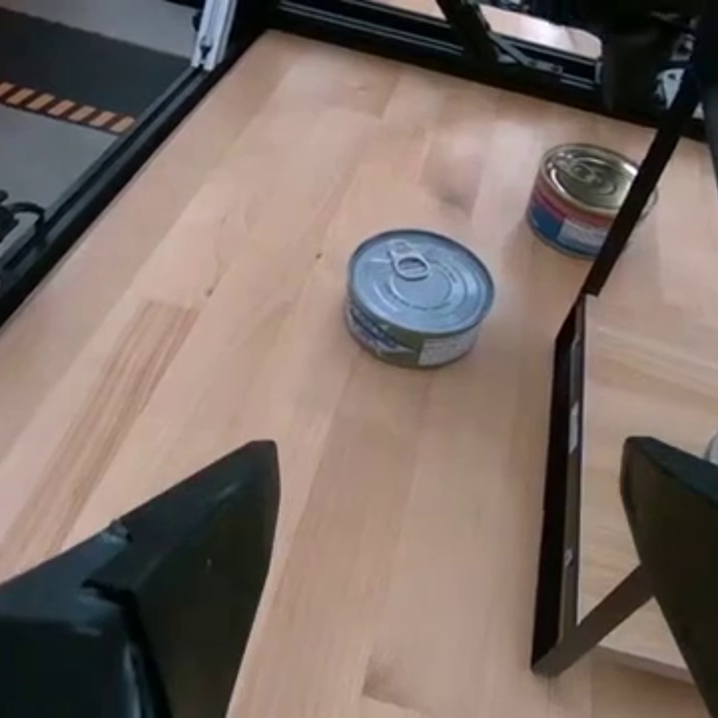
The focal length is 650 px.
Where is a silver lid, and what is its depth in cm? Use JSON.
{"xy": [421, 286], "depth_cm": 37.2}
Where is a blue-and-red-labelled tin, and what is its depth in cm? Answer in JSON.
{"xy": [585, 172], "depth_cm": 45.9}
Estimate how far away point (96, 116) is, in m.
1.857
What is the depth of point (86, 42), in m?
2.123
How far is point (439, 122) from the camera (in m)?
0.557
